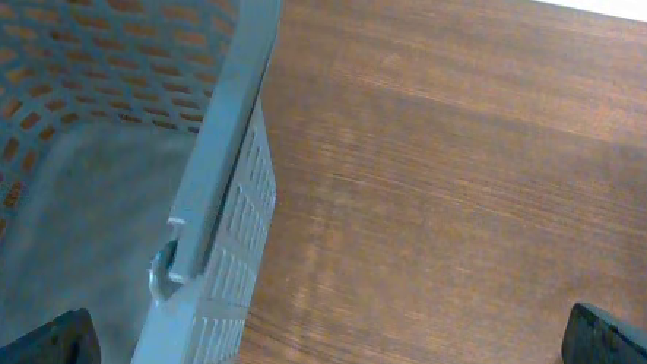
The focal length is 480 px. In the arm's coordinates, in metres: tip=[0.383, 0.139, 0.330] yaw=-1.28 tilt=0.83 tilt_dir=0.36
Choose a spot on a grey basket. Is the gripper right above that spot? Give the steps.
Grey basket: pixel (72, 18)
Spot straight below the gripper: (361, 347)
Gap right in the image ≈ -0.188 m
Gap up in the image ≈ 0.202 m
Image right, in the arm's axes = (cos(yaw), sin(yaw)) = (cos(-1.28), sin(-1.28)) = (0.287, -0.958)
Image up, in the arm's axes = (-sin(yaw), cos(yaw)) = (0.958, 0.287)
Move = gap right * image right + gap up * image up = -0.188 * (0.287, -0.958) + 0.202 * (0.958, 0.287) = (0.140, 0.238) m
Goal = tip + move = (0.383, 0.139) + (0.140, 0.238) = (0.523, 0.377) m
Length of the move = sqrt(0.140^2 + 0.238^2) = 0.276 m
Lined up (within 0.02 m)? 0.276 >= 0.02, so no
